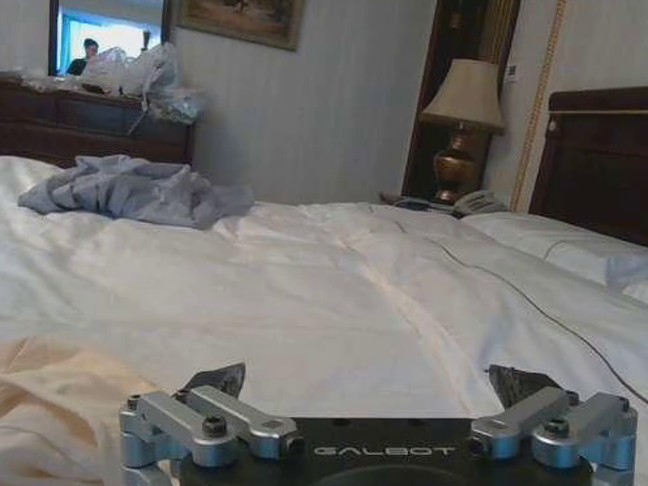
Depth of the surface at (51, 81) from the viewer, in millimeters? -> 3011mm
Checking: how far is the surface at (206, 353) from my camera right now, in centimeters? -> 59.8cm
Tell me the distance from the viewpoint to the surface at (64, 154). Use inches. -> 119.6in
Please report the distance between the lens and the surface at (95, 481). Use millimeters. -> 330mm
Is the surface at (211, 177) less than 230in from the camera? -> Yes
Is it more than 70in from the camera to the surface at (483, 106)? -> Yes
